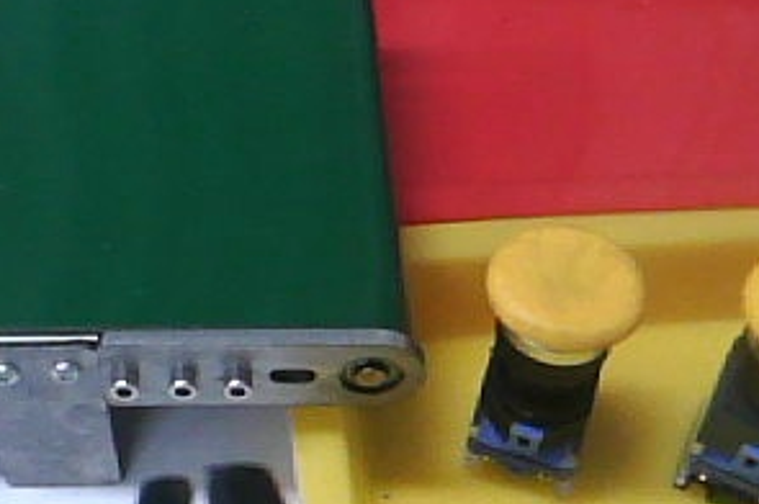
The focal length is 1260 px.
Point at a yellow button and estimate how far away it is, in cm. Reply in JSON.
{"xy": [567, 289], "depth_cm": 30.9}
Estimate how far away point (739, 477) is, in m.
0.339
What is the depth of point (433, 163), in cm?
44.1
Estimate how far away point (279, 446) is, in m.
0.375
